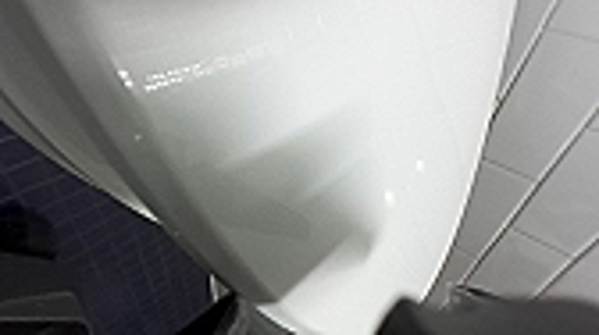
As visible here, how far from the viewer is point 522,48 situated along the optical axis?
329 millimetres

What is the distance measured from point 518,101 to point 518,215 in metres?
0.148

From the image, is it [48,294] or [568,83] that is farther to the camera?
[48,294]

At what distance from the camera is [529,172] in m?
0.374

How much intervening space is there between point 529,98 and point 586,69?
50mm

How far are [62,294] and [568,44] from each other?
676 mm

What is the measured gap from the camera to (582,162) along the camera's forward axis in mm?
339

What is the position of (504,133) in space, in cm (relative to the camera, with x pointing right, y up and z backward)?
(24.7, 5.0, -37.1)

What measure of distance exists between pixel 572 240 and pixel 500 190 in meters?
0.095

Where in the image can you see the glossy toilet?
(294, 115)

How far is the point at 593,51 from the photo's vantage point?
0.977ft

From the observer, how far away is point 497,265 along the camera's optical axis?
450mm

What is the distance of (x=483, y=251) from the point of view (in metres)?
0.453

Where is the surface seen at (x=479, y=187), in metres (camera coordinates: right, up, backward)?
(0.246, -0.015, -0.421)

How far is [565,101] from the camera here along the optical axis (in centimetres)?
32.5

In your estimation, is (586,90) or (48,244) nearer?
(586,90)

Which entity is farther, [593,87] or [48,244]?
[48,244]

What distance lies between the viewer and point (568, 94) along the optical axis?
1.054ft
